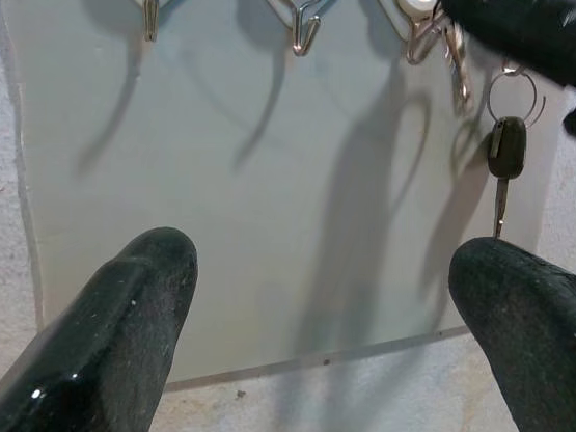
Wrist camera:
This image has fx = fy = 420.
The keys at x=506, y=165 is how far from the camera, in inches? Round it. Number only.
9
Could you check if the grey panel at x=272, y=227 is closer to the camera than 5 inches?
No.
the depth at the point at x=222, y=3, in inches? Round it. Number only.
7
farther from camera: the point at x=541, y=215 than the point at x=476, y=324?
Yes.
Compute the norm of the vector from the grey panel at x=272, y=227 to the keys at x=506, y=165. Answer in inches. Round it. Number only.
5
i need the depth for the point at x=467, y=252
Answer in inches. Round it. Number only.
4
